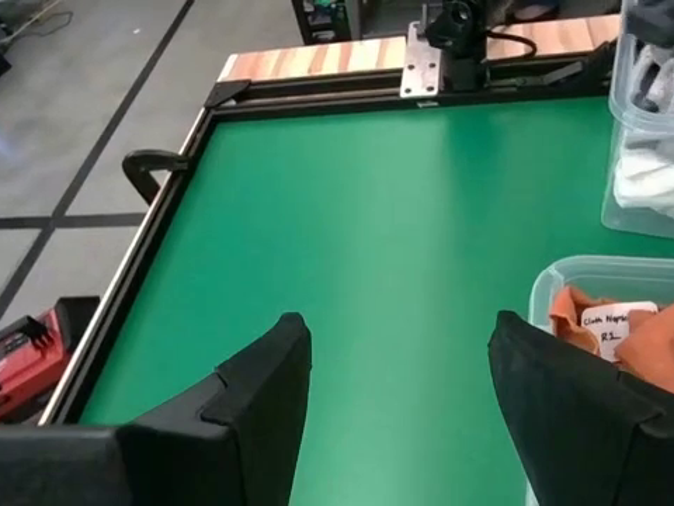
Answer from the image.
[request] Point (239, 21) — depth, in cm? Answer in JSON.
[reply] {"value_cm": 287.8}
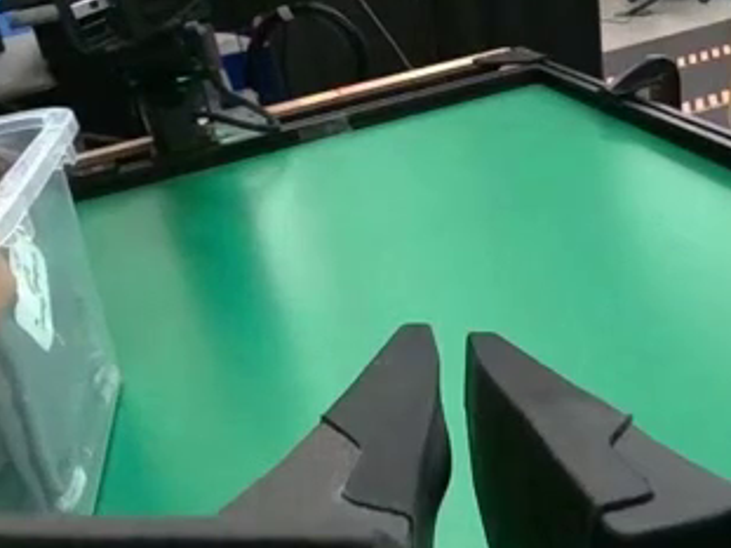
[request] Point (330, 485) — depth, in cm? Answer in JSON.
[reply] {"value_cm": 6.4}
